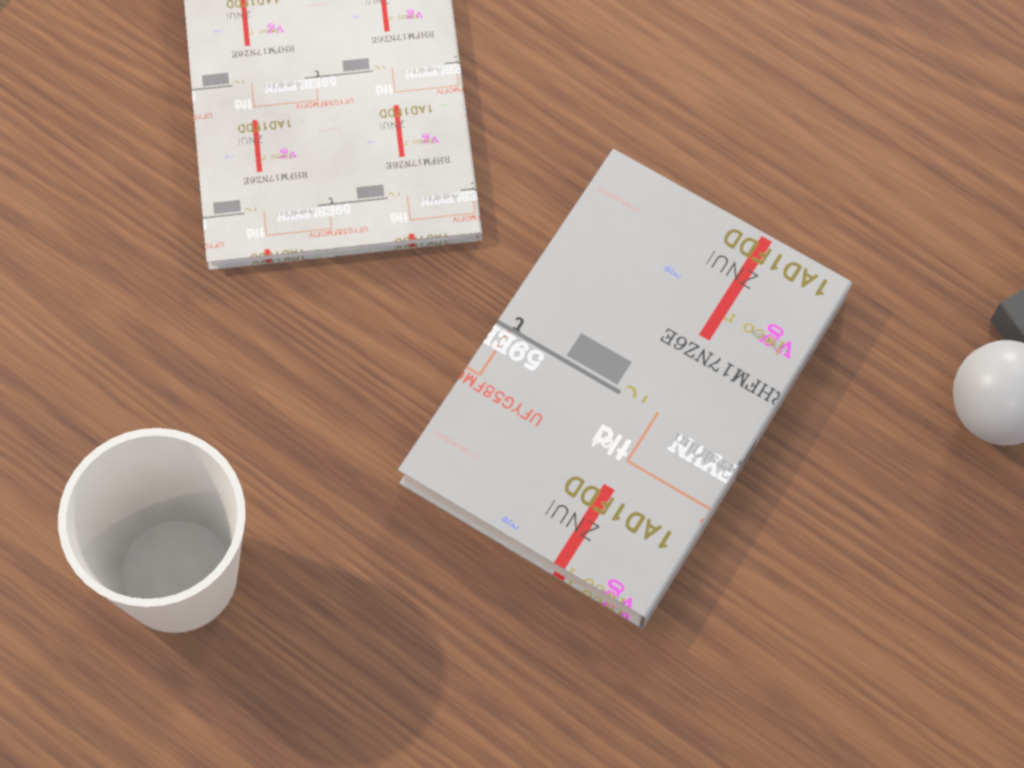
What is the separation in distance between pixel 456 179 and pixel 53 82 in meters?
0.200

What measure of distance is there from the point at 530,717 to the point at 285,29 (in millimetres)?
349

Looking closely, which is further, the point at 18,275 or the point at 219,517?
the point at 18,275

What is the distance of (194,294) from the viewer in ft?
3.572

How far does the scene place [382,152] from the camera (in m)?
1.104

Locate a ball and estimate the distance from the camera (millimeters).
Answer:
(992, 392), 1031 millimeters

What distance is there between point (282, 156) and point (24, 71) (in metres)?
0.135

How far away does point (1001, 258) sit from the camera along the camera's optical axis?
43.32 inches

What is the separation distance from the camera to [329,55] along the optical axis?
1.122 m

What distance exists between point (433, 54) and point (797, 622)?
319 millimetres

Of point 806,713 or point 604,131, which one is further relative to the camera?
point 604,131

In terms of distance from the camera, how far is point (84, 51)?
3.714 feet

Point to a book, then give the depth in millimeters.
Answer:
(625, 386), 1054 millimeters

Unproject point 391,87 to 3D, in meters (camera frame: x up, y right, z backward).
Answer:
(0.140, -0.057, -1.116)

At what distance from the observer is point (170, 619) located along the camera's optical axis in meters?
0.991

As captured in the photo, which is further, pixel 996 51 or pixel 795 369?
pixel 996 51

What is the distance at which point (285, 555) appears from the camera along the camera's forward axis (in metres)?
1.046

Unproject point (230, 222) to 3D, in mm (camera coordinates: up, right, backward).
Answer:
(74, -130, -1091)

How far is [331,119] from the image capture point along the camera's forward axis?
1.110m
